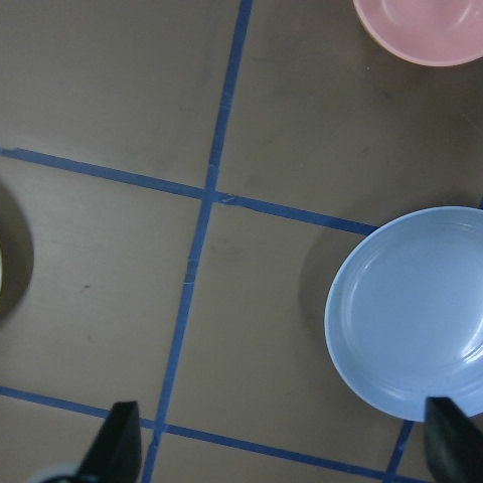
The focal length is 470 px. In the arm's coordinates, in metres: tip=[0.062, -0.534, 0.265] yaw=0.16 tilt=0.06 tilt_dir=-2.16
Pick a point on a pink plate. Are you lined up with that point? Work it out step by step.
Pink plate: pixel (427, 32)
Spot straight below the gripper: (270, 258)
Offset right in the picture ≈ 0.126 m
Offset up in the picture ≈ 0.183 m
Picture right, in the arm's axes = (cos(yaw), sin(yaw)) = (cos(0.16), sin(0.16)) = (0.987, 0.159)
Picture up, in the arm's axes = (-sin(yaw), cos(yaw)) = (-0.159, 0.987)
Move = offset right * picture right + offset up * picture up = 0.126 * (0.987, 0.159) + 0.183 * (-0.159, 0.987) = (0.095, 0.201) m
New position = tip + move = (0.062, -0.534) + (0.095, 0.201) = (0.157, -0.333) m
Length of the move = sqrt(0.095^2 + 0.201^2) = 0.222 m
Lined up (within 0.02 m)? 0.222 >= 0.02, so no
